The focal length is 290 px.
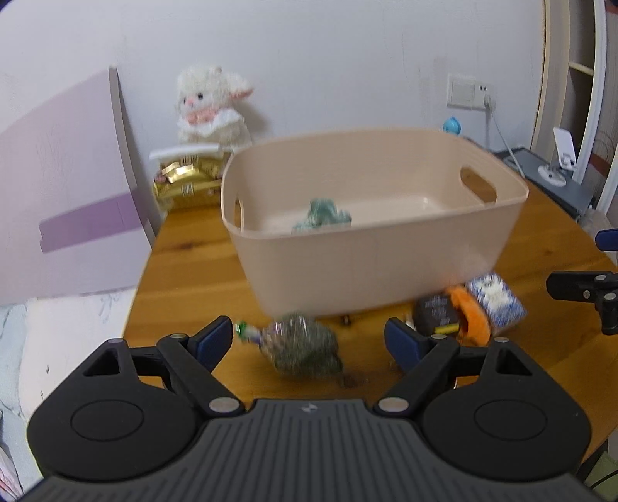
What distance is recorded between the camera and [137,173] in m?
0.590

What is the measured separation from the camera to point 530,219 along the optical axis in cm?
37.6

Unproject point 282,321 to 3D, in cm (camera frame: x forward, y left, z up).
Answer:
(23.3, 2.3, -5.8)

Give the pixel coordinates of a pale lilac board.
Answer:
(65,185)

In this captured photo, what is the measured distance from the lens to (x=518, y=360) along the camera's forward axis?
0.231 feet

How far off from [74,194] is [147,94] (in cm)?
28.6

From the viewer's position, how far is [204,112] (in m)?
0.456

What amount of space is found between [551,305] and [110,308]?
0.879 metres

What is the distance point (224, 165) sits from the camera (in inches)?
17.34

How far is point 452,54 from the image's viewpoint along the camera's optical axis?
0.527 metres

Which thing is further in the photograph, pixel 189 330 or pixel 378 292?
pixel 189 330

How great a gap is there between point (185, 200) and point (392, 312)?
357mm

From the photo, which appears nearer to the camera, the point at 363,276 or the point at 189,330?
the point at 363,276

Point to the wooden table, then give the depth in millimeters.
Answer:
(185, 270), 342 millimeters

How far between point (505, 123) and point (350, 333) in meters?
0.824

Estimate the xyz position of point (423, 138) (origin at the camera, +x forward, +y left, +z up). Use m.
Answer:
(0.360, -0.158, 0.158)

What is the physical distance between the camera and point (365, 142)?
1.176ft

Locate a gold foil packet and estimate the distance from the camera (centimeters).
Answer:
(185, 185), 42.7 centimeters

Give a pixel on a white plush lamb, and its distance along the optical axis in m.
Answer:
(210,105), 0.453 m

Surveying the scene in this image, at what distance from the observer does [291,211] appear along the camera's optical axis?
40.0cm

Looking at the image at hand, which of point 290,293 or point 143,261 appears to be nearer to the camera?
point 290,293
